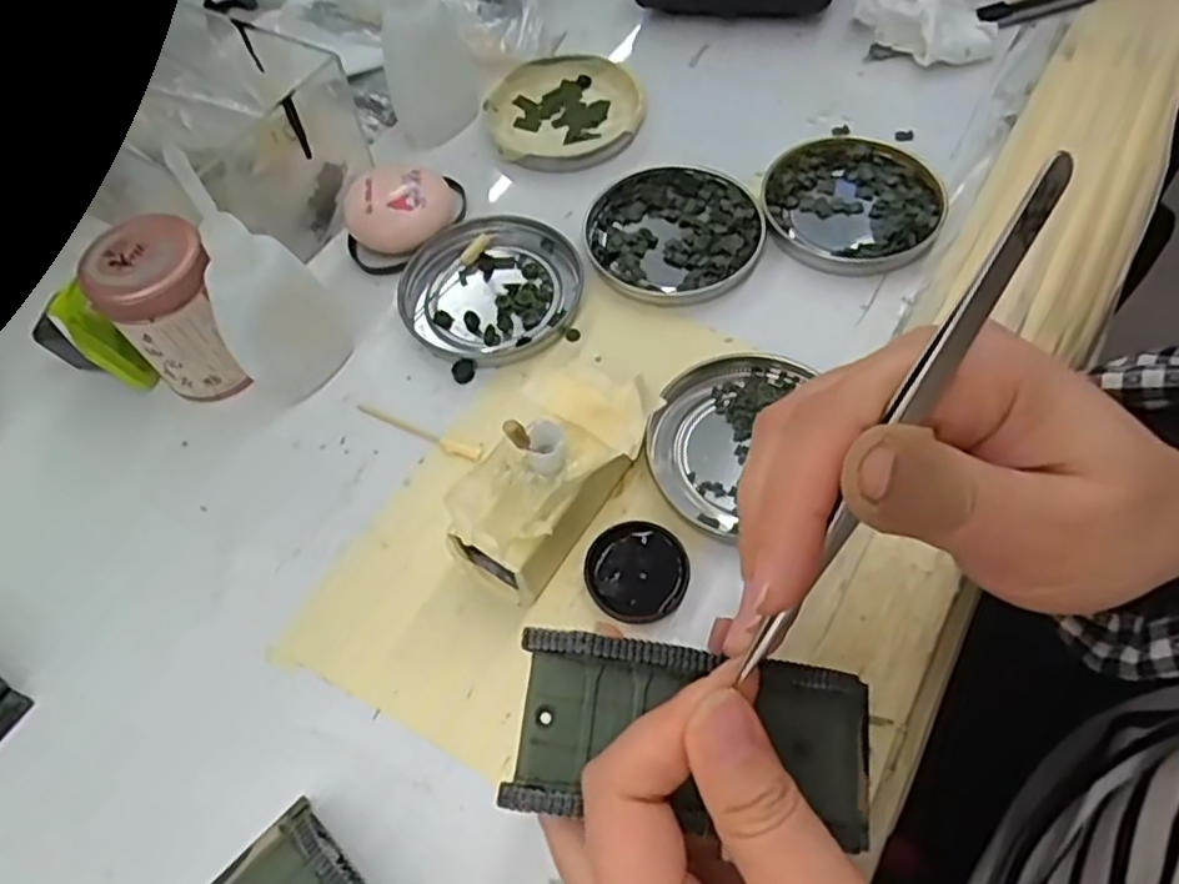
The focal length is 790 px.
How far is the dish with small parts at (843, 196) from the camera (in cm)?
36.2
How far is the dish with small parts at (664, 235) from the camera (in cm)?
35.8
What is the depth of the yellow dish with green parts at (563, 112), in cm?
40.5
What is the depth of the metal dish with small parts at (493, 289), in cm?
35.1
